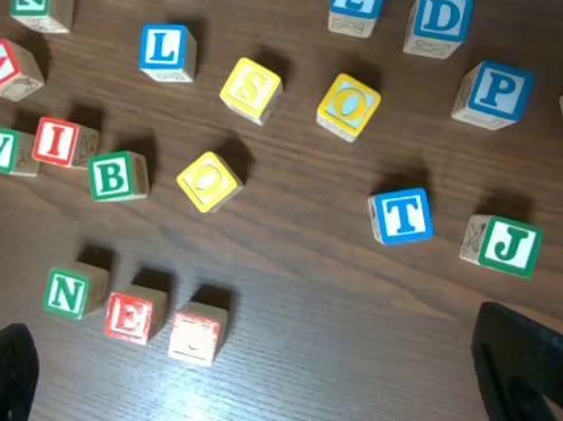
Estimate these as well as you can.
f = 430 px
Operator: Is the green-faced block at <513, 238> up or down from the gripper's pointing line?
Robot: Down
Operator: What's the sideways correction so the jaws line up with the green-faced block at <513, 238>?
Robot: Right 6.1 inches
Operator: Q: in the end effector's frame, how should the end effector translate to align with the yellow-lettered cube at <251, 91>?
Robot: Right 0.2 inches, then up 0.7 inches
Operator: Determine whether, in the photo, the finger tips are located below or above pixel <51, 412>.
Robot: Above
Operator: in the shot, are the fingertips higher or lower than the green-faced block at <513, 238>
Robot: Lower
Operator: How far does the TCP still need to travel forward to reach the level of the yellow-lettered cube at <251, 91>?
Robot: 8.0 inches
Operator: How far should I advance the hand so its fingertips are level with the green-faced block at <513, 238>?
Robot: 5.6 inches
